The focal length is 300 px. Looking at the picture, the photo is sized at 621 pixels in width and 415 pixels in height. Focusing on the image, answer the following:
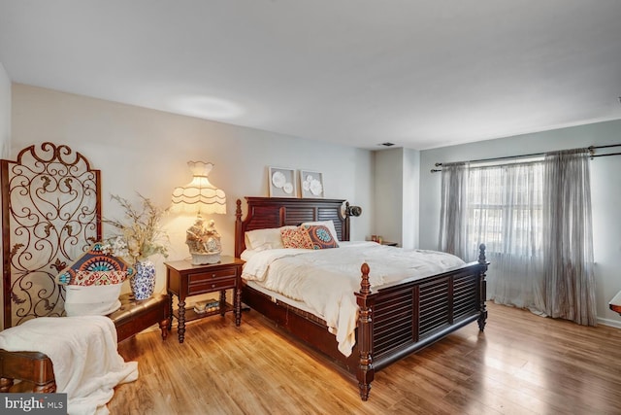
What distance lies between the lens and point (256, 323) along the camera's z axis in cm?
347

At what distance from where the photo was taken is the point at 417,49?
6.44ft

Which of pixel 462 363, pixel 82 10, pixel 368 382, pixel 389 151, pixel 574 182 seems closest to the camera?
pixel 82 10

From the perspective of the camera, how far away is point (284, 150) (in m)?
4.31

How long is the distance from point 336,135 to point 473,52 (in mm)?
2437

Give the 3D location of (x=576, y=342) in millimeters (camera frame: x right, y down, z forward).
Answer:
(2729, 1382, 3029)

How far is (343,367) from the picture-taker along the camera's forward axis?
2301mm

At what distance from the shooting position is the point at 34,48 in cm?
200

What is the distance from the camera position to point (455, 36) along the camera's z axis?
1.80 m

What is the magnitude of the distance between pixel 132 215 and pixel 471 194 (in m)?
4.60

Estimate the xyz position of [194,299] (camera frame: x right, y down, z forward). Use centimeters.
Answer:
(-140, 112, 358)

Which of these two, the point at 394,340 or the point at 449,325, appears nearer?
the point at 394,340

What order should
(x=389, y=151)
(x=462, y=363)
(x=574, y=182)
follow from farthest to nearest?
(x=389, y=151)
(x=574, y=182)
(x=462, y=363)

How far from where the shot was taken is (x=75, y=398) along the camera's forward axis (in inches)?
74.3

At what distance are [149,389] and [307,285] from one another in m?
1.37

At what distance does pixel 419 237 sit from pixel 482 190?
4.50 feet

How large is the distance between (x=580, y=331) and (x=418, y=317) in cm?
224

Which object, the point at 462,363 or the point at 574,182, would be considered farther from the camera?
the point at 574,182

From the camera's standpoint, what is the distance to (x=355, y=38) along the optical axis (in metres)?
1.84

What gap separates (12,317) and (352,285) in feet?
9.56

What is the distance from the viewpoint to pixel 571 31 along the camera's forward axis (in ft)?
5.70

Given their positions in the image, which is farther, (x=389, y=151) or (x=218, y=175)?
(x=389, y=151)

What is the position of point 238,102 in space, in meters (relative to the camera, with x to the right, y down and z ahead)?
(-0.73, -1.06, 2.99)
